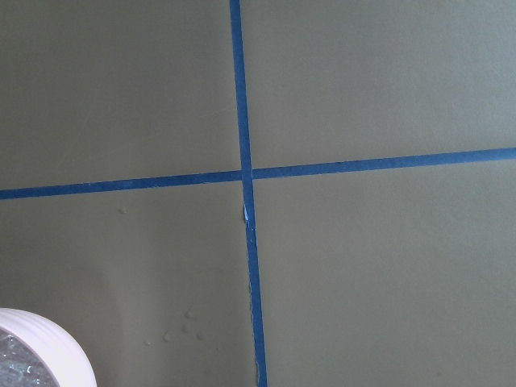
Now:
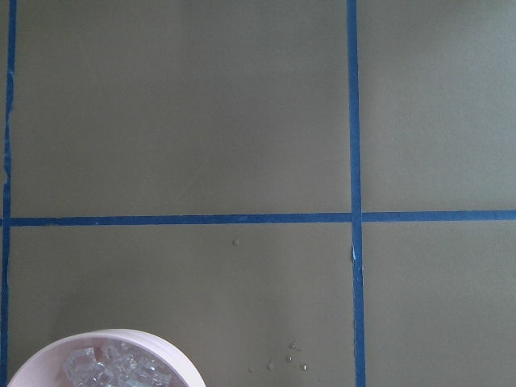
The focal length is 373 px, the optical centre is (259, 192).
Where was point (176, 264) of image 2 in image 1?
[62, 237]
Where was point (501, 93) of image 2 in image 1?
[394, 28]
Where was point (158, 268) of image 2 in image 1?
[43, 243]
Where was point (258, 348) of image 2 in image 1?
[152, 320]
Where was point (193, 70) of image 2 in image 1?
[65, 25]
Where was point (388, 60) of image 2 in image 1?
[272, 0]
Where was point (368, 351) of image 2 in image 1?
[266, 315]
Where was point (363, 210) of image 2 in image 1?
[253, 167]
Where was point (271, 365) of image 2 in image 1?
[167, 337]
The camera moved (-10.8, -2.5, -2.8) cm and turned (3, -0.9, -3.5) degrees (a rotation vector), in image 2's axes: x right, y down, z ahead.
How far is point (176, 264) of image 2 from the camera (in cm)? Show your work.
Same point in image 1: (62, 237)
Lens distortion: small
Without the rotation = (62, 237) rotated by (-3, 0.9, 3.5) degrees = (65, 245)
Parallax in x = 65 - 176 = -111 px
Pixels from centre = 65 - 259 = -194 px
Depth = (focal length × move right - pixels from centre × move ahead) / parallax = (373 × (-10.8) - (-194) × (-2.8)) / (-111) = (-4028.4 - 543.2) / (-111) = -4571.6 / (-111) = 41.2 cm
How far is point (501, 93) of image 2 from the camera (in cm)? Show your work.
Same point in image 1: (394, 28)
Lens distortion: small
Without the rotation = (394, 28) rotated by (-3, 0.9, 3.5) degrees = (407, 58)
Parallax in x = 407 - 501 = -94 px
Pixels from centre = 407 - 259 = 148 px
Depth = (focal length × move right - pixels from centre × move ahead) / parallax = (373 × (-10.8) - 148 × (-2.8)) / (-94) = (-4028.4 - (-414.4)) / (-94) = -3614 / (-94) = 38.4 cm
